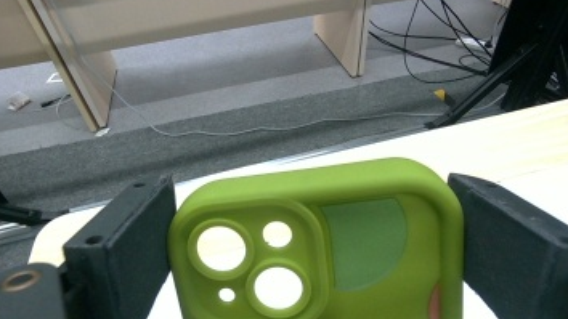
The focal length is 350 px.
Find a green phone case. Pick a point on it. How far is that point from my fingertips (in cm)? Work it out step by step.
Where the fingertips would meet: at (310, 191), depth ≈ 11.4 cm
Green phone case: at (315, 252), depth ≈ 8.7 cm
Ahead = object depth - fingertip depth = 8.7 - 11.4 = -2.7 cm
Right of the fingertips ≈ -0.1 cm
Down from the fingertips ≈ 1.3 cm
Distance = √(ahead² + right² + down²) = √((-2.7)² + (-0.1)² + 1.3²) = 3.0 cm
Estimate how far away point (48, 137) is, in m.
1.515
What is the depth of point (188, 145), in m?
1.410
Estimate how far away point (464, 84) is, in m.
1.558
